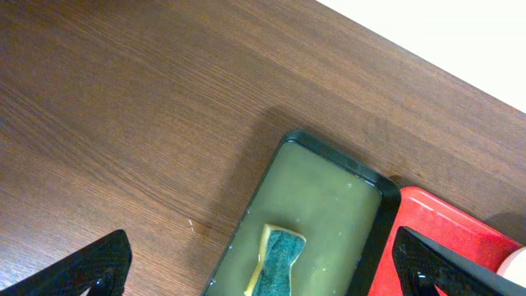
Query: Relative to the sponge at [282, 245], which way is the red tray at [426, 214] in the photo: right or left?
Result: right
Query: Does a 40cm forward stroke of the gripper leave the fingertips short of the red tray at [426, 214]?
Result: No
